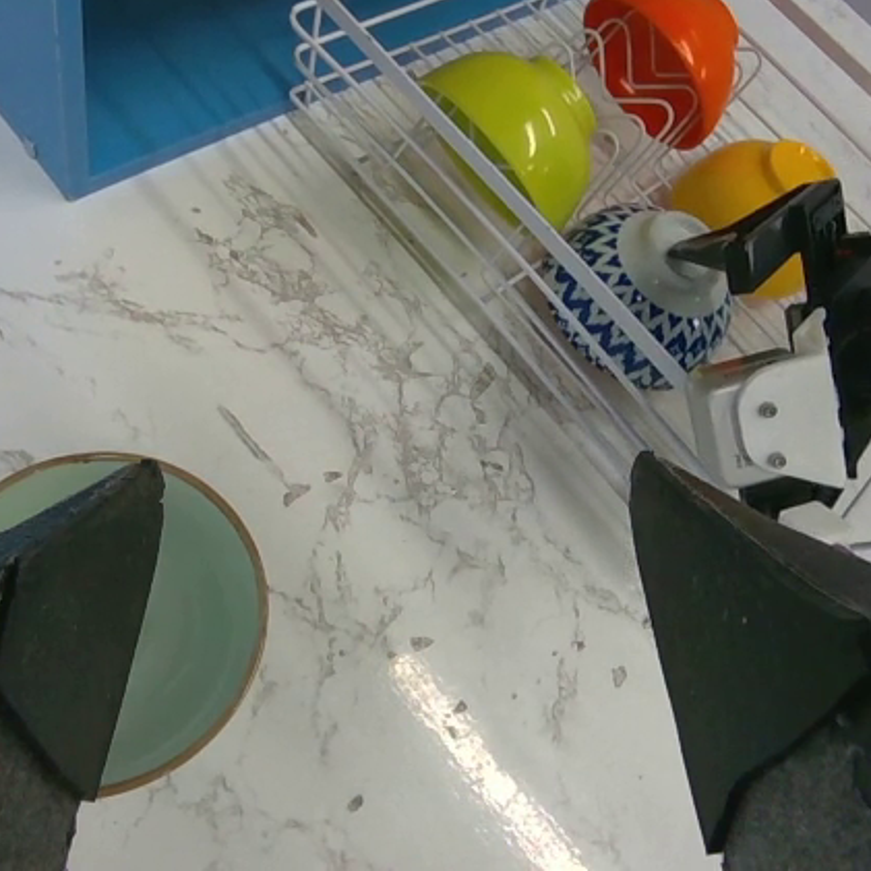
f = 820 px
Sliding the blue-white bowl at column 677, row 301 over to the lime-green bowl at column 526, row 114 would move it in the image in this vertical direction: up.
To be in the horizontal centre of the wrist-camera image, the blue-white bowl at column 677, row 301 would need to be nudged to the left.
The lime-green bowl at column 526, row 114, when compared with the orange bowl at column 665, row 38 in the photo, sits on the left.
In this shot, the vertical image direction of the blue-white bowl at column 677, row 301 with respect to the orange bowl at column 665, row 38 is down.
